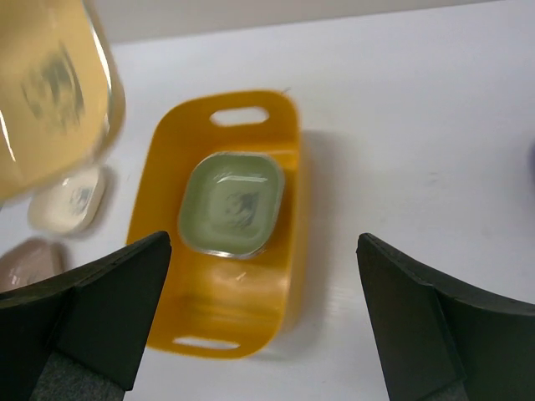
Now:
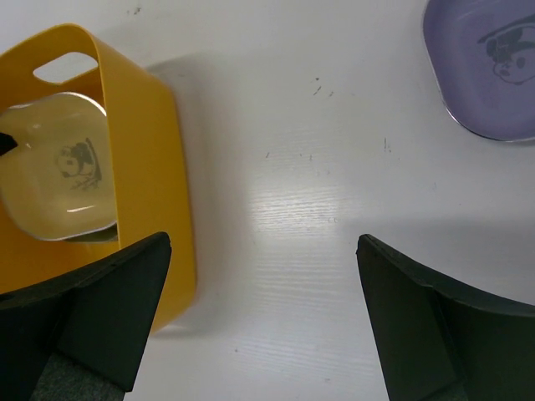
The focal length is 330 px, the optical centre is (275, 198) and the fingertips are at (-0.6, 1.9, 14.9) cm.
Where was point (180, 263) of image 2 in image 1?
[292, 292]
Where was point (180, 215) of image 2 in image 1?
[302, 251]
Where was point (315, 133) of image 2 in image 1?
[425, 210]
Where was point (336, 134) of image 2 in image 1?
[443, 214]
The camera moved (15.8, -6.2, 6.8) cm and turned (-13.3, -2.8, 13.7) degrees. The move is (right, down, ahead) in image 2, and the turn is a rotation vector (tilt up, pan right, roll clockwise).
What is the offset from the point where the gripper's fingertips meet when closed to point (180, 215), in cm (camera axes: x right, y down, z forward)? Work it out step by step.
Match in image 1: (302, 251)
Lens distortion: small
Corrected for the turn = (302, 251) rotated by (13.3, 2.8, -13.7) degrees = (321, 165)
Shift in x = 321 - 180 = 141 px
Pixels from centre = 321 - 275 = 46 px
Depth = (focal length × move right - pixels from centre × move ahead) / shift = (330 × 15.8 - 46 × 6.8) / 141 = (5214 - 312.8) / 141 = 4901.2 / 141 = 34.8 cm
Right of the camera = (x - centre x) × depth / focal length = (180 - 275) × 34.8 / 330 = -10.0 cm
Down from the camera = (y - centre y) × depth / focal length = (215 - 198) × 34.8 / 330 = 1.8 cm
From the fingertips = (right, down, depth) - fingertips = (-10.0, 1.8, 34.8) - (-0.6, 1.9, 14.9) = (-9.4, -0.1, 19.9) cm
Between the fingers? no
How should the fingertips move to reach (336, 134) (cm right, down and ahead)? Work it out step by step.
Match in image 1: (443, 214)
Lens distortion: small
Corrected for the turn = (443, 214) rotated by (13.3, 2.8, -13.7) degrees = (459, 92)
Shift in x = 459 - 336 = 123 px
Pixels from centre = 459 - 275 = 184 px
Depth = (focal length × move right - pixels from centre × move ahead) / shift = (330 × 15.8 - 184 × 6.8) / 123 = (5214 - 1251.2) / 123 = 3962.8 / 123 = 32.2 cm
Right of the camera = (x - centre x) × depth / focal length = (336 - 275) × 32.2 / 330 = 6.0 cm
Down from the camera = (y - centre y) × depth / focal length = (134 - 198) × 32.2 / 330 = -6.2 cm
From the fingertips = (right, down, depth) - fingertips = (6.0, -6.2, 32.2) - (-0.6, 1.9, 14.9) = (6.6, -8.1, 17.3) cm
Between the fingers? no
